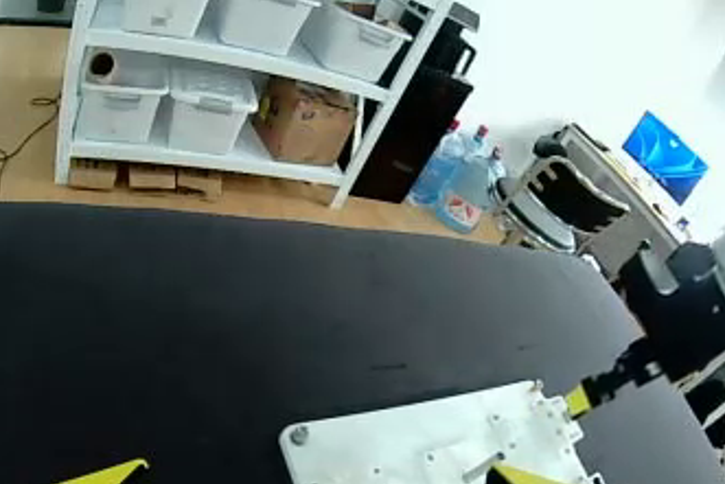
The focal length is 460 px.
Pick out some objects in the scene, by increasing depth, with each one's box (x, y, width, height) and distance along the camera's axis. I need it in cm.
- black office chair: [493, 136, 136, 118], 123.6 cm
- white plastic storage bin: [74, 55, 95, 87], 123.7 cm
- white plastic storage bin: [302, 2, 110, 81], 130.8 cm
- cardboard box: [68, 160, 50, 31], 132.1 cm
- white plastic storage bin: [169, 66, 89, 87], 134.6 cm
- cardboard box: [127, 164, 48, 27], 143.8 cm
- cardboard box: [254, 77, 105, 89], 152.4 cm
- cardboard box: [177, 169, 44, 32], 153.0 cm
- white storage shelf: [72, 112, 272, 74], 156.1 cm
- large water bottle: [407, 120, 60, 86], 189.6 cm
- large water bottle: [436, 125, 55, 107], 194.8 cm
- computer monitor: [624, 112, 83, 92], 230.4 cm

